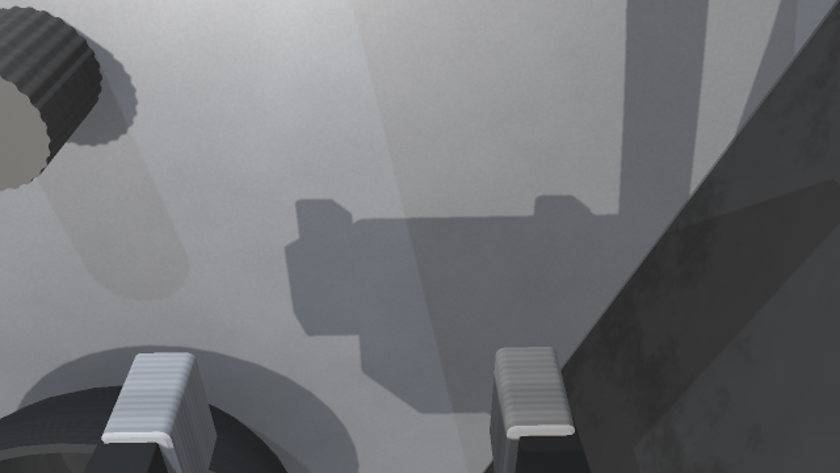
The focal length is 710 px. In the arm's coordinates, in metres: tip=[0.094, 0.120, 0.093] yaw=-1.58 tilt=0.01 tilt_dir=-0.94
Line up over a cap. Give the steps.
Cap: at (41, 91)
Spot straight below the gripper: (364, 185)
Gap right in the picture ≈ -0.053 m
Gap up in the picture ≈ 0.035 m
Picture right, in the arm's axes = (cos(yaw), sin(yaw)) = (cos(-1.58), sin(-1.58)) = (-0.009, -1.000)
Picture up, in the arm's axes = (-sin(yaw), cos(yaw)) = (1.000, -0.009)
Move = gap right * picture right + gap up * picture up = -0.053 * (-0.009, -1.000) + 0.035 * (1.000, -0.009) = (0.035, 0.053) m
Goal = tip + move = (0.094, 0.120) + (0.035, 0.053) = (0.129, 0.173) m
Distance to move = sqrt(0.035^2 + 0.053^2) = 0.064 m
Lined up before the move (within 0.02 m)? 0.064 >= 0.02, so no
